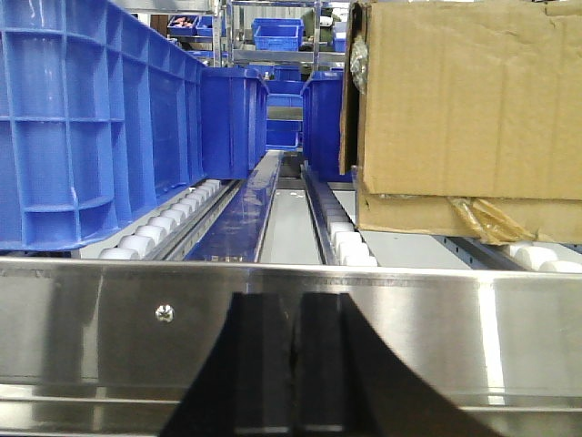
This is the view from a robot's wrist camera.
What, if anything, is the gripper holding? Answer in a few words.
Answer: Nothing
In this picture, how far from the camera is pixel <71, 383>? Give it in mm. Tell me briefly.
Answer: 226 millimetres.
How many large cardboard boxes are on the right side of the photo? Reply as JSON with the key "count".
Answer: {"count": 1}
What distance separates pixel <160, 290> from the camera? Give it in mm. Tell me briefly.
Answer: Close to 225 millimetres.
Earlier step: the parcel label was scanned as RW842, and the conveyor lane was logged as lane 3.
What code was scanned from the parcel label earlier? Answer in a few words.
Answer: RW842
Which is the more faraway one, the cardboard box located at <468, 109> or the blue crate located at <90, 118>? Tell me briefly.
Answer: The cardboard box, it's more distant.
distance from camera to pixel <480, 300>? Give it in mm. Tell me briefly.
Answer: Looks like 221 millimetres.
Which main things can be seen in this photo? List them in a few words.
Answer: Blue plastic crates, cardboard box, roller conveyor, metal panel
